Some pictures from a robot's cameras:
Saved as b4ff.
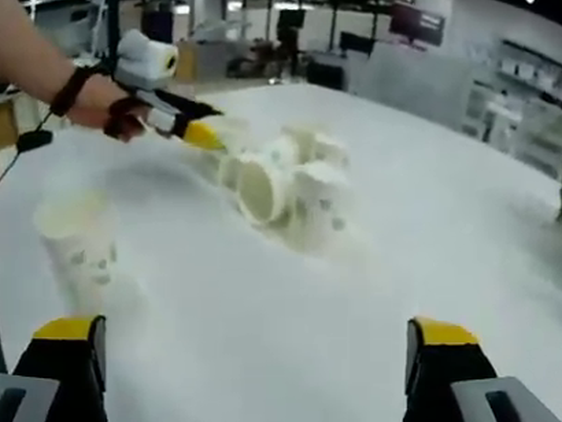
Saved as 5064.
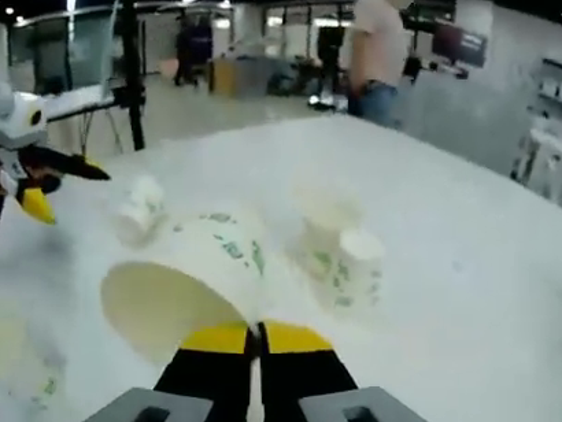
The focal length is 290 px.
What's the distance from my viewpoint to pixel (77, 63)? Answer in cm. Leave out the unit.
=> 457.7
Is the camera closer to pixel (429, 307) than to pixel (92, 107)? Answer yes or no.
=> yes
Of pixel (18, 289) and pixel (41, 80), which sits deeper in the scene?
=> pixel (41, 80)
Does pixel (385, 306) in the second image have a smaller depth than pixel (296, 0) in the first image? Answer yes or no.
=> yes
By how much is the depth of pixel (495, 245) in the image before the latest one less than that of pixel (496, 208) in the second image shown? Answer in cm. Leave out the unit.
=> 20.8
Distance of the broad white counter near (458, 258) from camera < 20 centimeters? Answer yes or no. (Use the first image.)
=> no
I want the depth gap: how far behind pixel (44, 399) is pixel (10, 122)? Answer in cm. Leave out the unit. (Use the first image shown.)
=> 109.4
